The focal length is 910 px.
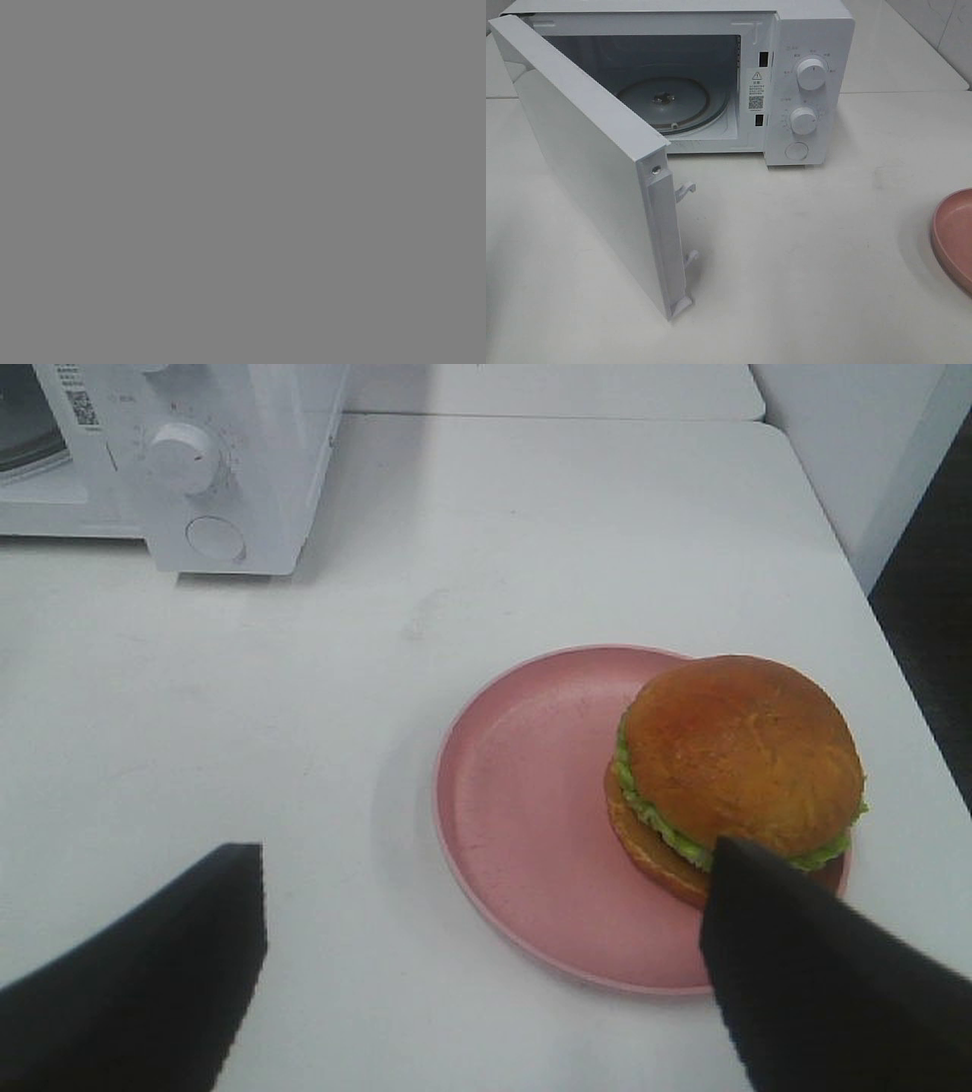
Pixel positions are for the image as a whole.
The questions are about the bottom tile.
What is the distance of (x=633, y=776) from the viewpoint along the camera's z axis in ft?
1.064

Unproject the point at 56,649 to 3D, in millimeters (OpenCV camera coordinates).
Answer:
(-201, -38, 433)

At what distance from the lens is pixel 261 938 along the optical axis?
4.71 inches

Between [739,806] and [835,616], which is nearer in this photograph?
[739,806]

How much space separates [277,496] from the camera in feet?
1.363

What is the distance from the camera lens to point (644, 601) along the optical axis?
46.6 cm

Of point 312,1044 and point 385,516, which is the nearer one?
point 312,1044

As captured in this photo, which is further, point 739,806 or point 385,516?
point 385,516

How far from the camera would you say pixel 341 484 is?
0.534 m

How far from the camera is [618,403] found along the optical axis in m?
0.610

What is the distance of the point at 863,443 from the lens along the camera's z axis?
51.1 centimetres

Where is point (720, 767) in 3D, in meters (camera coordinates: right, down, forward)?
(0.077, 0.012, 0.296)

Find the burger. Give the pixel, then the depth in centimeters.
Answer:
[739, 771], 29.3 centimeters

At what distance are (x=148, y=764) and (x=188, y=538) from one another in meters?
0.116

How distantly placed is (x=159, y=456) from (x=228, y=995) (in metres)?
0.341

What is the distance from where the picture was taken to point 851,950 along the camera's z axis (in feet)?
0.288

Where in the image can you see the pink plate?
[517,821]

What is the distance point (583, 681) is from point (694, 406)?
11.63 inches

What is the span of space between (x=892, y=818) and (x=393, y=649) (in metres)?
0.231
